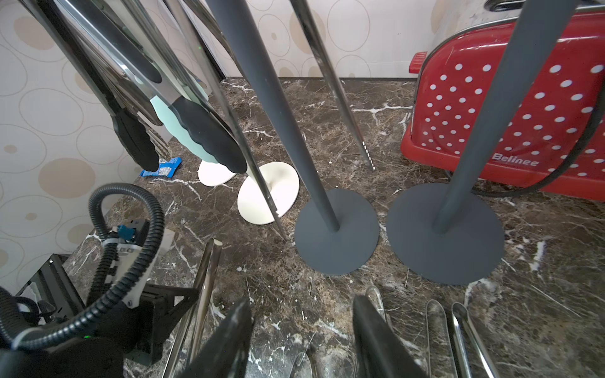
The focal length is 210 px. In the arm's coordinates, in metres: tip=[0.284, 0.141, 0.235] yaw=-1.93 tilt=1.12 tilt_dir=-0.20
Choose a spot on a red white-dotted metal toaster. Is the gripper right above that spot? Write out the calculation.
Red white-dotted metal toaster: pixel (542, 120)
Where the gripper would land: (358, 336)
Error right in the picture: about 0.223 m
Error up in the picture: about 0.167 m
Picture right, in the arm's axes = (cos(yaw), sin(yaw)) = (cos(-1.93), sin(-1.93)) = (-0.352, -0.936)
Picture up, in the arm's axes = (-sin(yaw), cos(yaw)) = (0.936, -0.352)
Move = error right * picture right + error up * picture up = 0.223 * (-0.352, -0.936) + 0.167 * (0.936, -0.352) = (0.078, -0.268) m
Target = tip + move = (0.284, 0.141) + (0.078, -0.268) = (0.362, -0.127) m
Length of the move = sqrt(0.078^2 + (-0.268)^2) = 0.279 m
Lined up (within 0.02 m)? 0.279 >= 0.02, so no
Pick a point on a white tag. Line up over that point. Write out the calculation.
White tag: pixel (126, 251)
Where the gripper would land: (358, 336)
Error right in the picture: about -0.234 m
Error up in the picture: about 0.071 m
Picture right, in the arm's axes = (cos(yaw), sin(yaw)) = (cos(-1.93), sin(-1.93)) = (-0.352, -0.936)
Picture up, in the arm's axes = (-sin(yaw), cos(yaw)) = (0.936, -0.352)
Move = error right * picture right + error up * picture up = -0.234 * (-0.352, -0.936) + 0.071 * (0.936, -0.352) = (0.149, 0.194) m
Target = tip + move = (0.284, 0.141) + (0.149, 0.194) = (0.433, 0.335) m
Length of the move = sqrt(0.149^2 + 0.194^2) = 0.245 m
Lined up already (within 0.02 m)? 0.245 >= 0.02, so no
